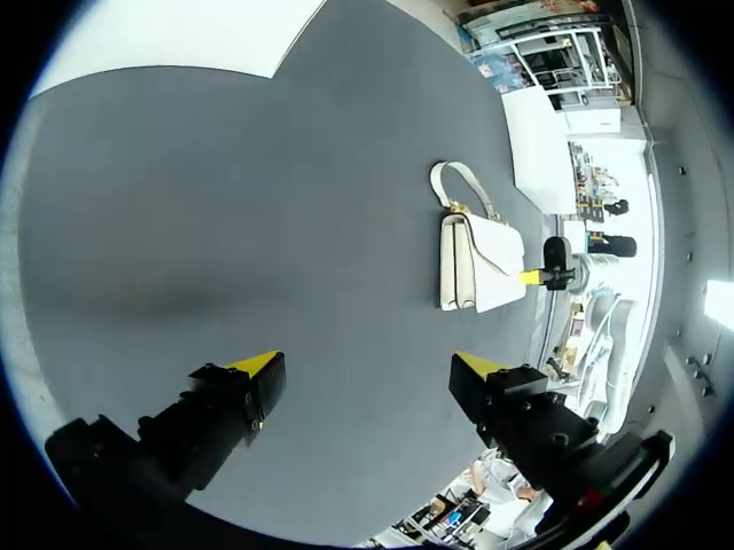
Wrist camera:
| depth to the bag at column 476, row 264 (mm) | 300 |
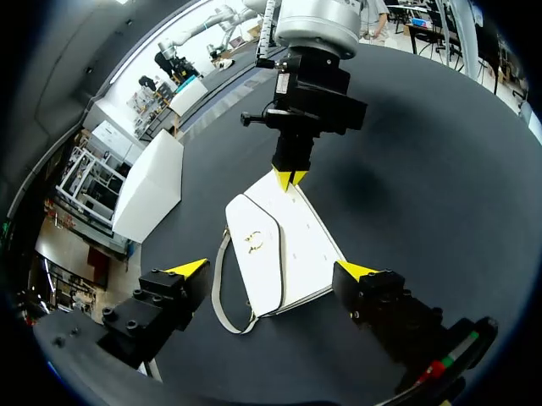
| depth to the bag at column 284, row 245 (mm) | 237 |
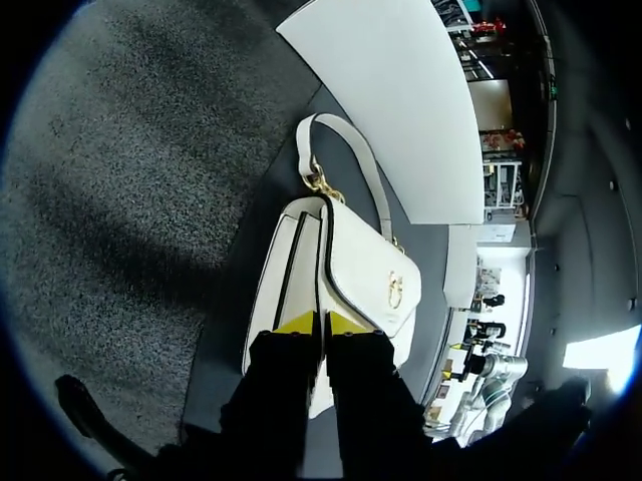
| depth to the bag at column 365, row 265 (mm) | 147 |
